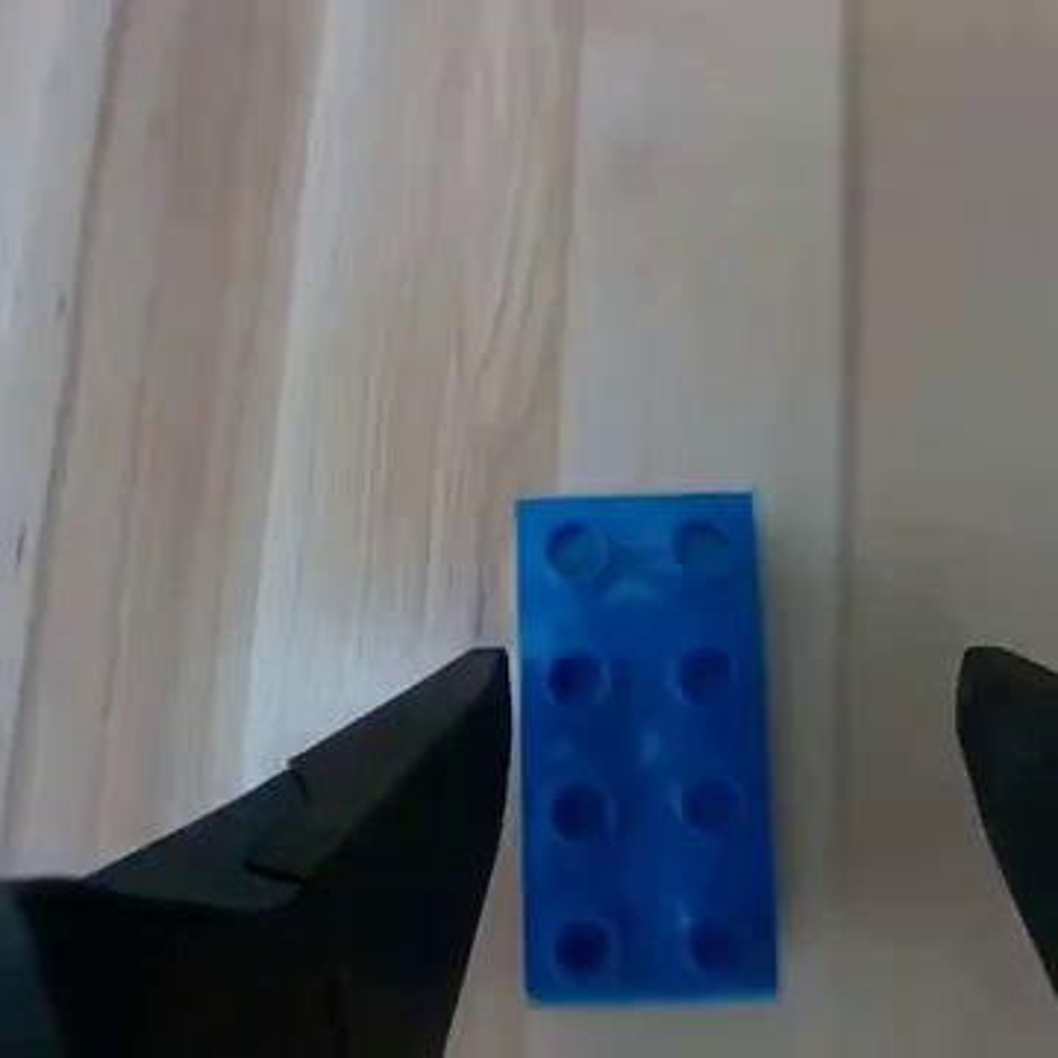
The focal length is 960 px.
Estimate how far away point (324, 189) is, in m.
0.152
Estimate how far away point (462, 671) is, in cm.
10.0
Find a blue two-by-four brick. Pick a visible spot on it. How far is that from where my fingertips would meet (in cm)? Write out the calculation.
Where the fingertips would meet: pixel (731, 704), depth ~ 11.0 cm
Blue two-by-four brick: pixel (642, 750), depth ~ 12.0 cm
Forward = object depth - fingertip depth = 12.0 - 11.0 = 1.0 cm
Right of the fingertips ~ -1.0 cm
Down from the fingertips ~ 0.8 cm
Distance = sqrt(forward**2 + right**2 + down**2) = sqrt(1.0**2 + (-1.0)**2 + 0.8**2) = 1.6 cm
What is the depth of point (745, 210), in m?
0.154
